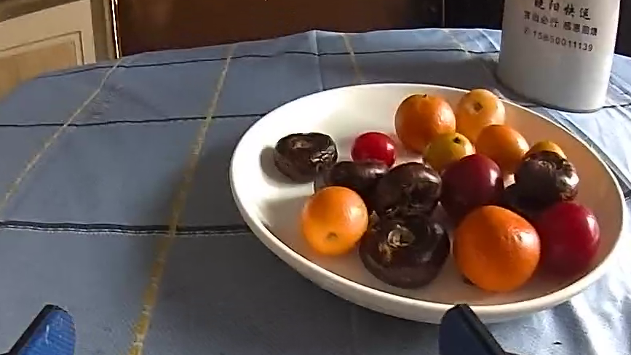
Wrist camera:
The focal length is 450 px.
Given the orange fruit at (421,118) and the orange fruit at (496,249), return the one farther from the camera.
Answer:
the orange fruit at (421,118)
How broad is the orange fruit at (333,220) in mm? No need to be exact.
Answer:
34mm
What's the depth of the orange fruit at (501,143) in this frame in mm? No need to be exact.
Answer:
270mm
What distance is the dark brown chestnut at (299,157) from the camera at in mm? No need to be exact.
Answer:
291mm
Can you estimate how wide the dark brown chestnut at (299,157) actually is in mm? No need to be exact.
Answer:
41mm
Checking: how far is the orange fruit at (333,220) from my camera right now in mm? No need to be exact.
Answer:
217mm
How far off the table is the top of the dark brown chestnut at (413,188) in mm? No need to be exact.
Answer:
50mm
